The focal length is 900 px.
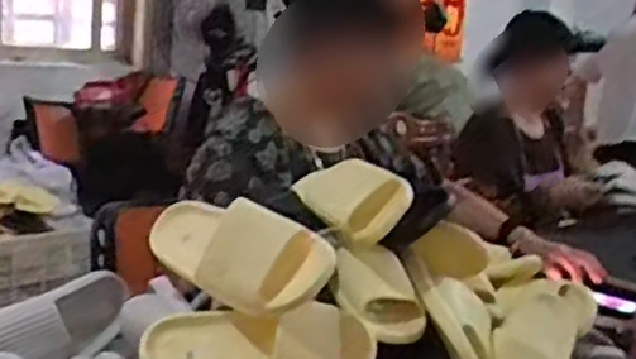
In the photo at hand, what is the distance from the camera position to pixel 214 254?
965 mm

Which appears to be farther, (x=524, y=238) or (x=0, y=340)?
(x=524, y=238)

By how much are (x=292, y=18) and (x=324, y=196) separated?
0.666 m

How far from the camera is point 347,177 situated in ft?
3.620

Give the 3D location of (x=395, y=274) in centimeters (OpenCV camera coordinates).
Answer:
(9.5, 11.8, 111.9)

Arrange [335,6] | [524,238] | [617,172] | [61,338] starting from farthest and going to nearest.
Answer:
[617,172]
[524,238]
[335,6]
[61,338]

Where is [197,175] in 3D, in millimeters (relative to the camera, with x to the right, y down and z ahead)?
(-232, -9, 1749)

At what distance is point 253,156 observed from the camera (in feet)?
5.582

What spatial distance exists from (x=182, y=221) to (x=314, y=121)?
2.768 feet

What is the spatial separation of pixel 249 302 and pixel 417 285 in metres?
0.269

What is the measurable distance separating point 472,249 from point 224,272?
0.445 metres

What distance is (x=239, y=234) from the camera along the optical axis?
95.2cm

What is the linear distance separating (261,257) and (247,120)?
77.7cm

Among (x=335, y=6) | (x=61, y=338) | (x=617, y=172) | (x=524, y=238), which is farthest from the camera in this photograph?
(x=617, y=172)

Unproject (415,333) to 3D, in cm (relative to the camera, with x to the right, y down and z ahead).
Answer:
(11.6, 18.3, 107.8)

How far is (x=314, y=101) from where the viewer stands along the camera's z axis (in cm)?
187.6

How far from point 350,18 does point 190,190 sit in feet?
1.486

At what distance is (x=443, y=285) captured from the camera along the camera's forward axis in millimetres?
1124

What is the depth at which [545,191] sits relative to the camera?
2.900 metres

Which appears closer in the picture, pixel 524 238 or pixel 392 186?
pixel 392 186

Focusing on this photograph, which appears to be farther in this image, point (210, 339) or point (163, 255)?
point (163, 255)

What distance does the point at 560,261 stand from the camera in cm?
192.1

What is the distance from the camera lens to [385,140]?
2.034 meters
